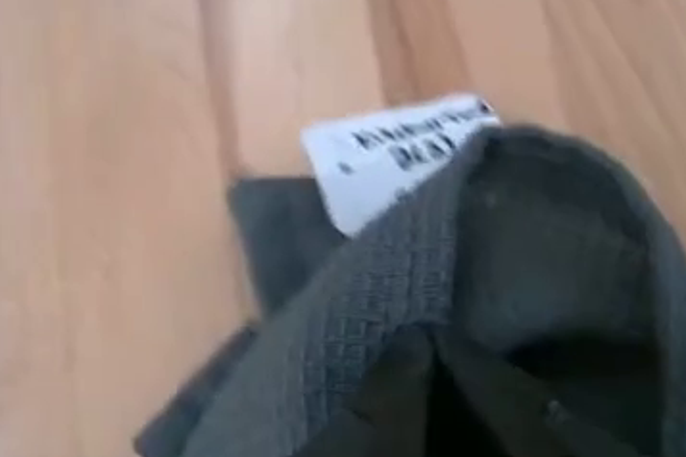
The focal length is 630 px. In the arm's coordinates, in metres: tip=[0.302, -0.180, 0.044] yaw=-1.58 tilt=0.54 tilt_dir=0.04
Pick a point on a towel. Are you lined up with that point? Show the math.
Towel: at (517, 304)
Where the gripper would land: (411, 367)
Gap right in the image ≈ 0.018 m
Gap up in the image ≈ 0.011 m
Image right, in the arm's axes = (cos(yaw), sin(yaw)) = (cos(-1.58), sin(-1.58)) = (-0.009, -1.000)
Image up, in the arm's axes = (-sin(yaw), cos(yaw)) = (1.000, -0.009)
Move = gap right × image right + gap up × image up = 0.018 × (-0.009, -1.000) + 0.011 × (1.000, -0.009) = (0.011, -0.018) m
Target = tip + move = (0.302, -0.180) + (0.011, -0.018) = (0.313, -0.198) m
Distance to move = √(0.011² + (-0.018)²) = 0.021 m
Lined up (within 0.02 m)? 0.021 ≥ 0.02, so no
